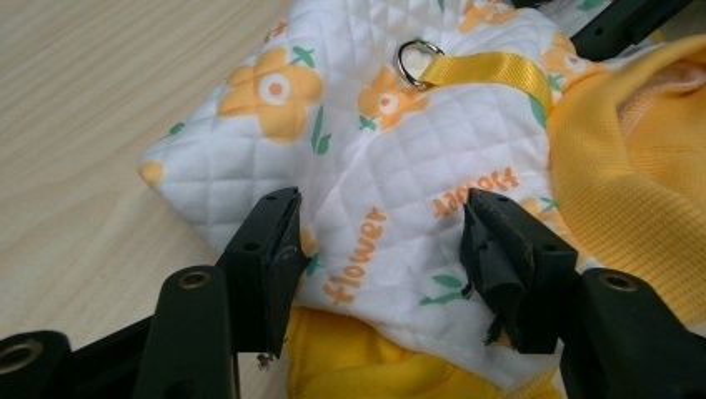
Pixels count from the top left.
(1) Give the depth of the quilted cloth at pixel [392, 167] relative to the camera.
Solution: 108 millimeters.
(2) How much is the distance from the quilted cloth at pixel [392, 167] to point [262, 19]?
Solution: 120 millimeters.
(3) Work out how far point [443, 256] is from the camera's viewpoint.
Solution: 94 millimeters.
(4) What's the distance to point [124, 24] from the camera position?
Solution: 170 millimeters.
